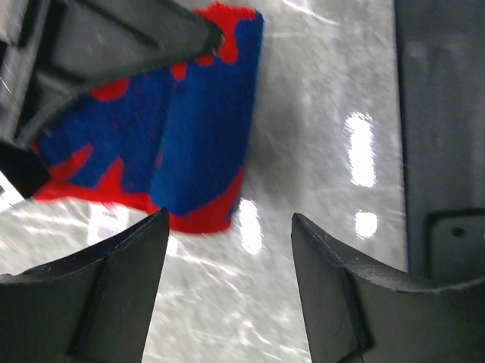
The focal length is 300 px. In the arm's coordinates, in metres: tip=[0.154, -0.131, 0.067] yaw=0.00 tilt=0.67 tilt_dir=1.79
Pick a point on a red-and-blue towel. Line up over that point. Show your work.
Red-and-blue towel: at (155, 140)
Going straight down, the gripper lands at: (249, 189)
Error right in the image ≈ -0.064 m
Error up in the image ≈ 0.033 m
Image right, in the arm's axes = (cos(yaw), sin(yaw)) = (cos(0.00), sin(0.00)) = (1.000, 0.000)
Image up, in the arm's axes = (-sin(yaw), cos(yaw)) = (0.000, 1.000)
Move = error right × image right + error up × image up = -0.064 × (1.000, 0.000) + 0.033 × (0.000, 1.000) = (-0.064, 0.033) m
Target = tip + move = (0.154, -0.131) + (-0.064, 0.033) = (0.090, -0.098) m
Distance to move = √((-0.064)² + 0.033²) = 0.072 m
Lined up before moving (within 0.02 m)? 0.072 ≥ 0.02, so no
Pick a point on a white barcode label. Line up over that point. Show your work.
White barcode label: at (108, 218)
Going straight down, the gripper lands at: (249, 189)
Error right in the image ≈ -0.112 m
Error up in the image ≈ -0.030 m
Image right, in the arm's axes = (cos(yaw), sin(yaw)) = (cos(0.00), sin(0.00)) = (1.000, 0.000)
Image up, in the arm's axes = (-sin(yaw), cos(yaw)) = (0.000, 1.000)
Move = error right × image right + error up × image up = -0.112 × (1.000, 0.000) + (-0.030) × (0.000, 1.000) = (-0.112, -0.030) m
Target = tip + move = (0.154, -0.131) + (-0.112, -0.030) = (0.042, -0.161) m
Distance to move = √((-0.112)² + (-0.030)²) = 0.116 m
Lined up before moving (within 0.02 m)? 0.116 ≥ 0.02, so no
